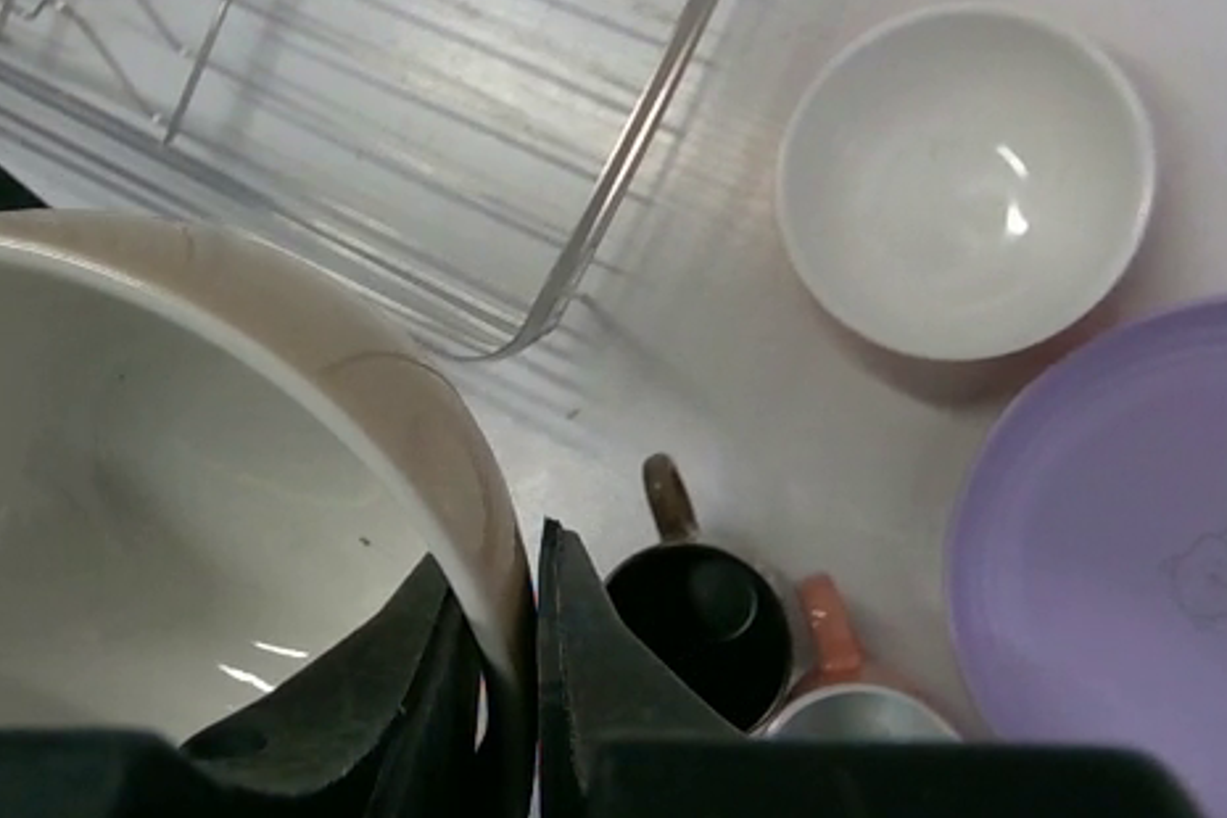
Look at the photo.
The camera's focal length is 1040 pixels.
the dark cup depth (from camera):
35.1 centimeters
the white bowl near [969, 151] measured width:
11.6 centimeters
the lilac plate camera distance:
37.2 centimeters
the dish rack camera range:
45.4 centimeters
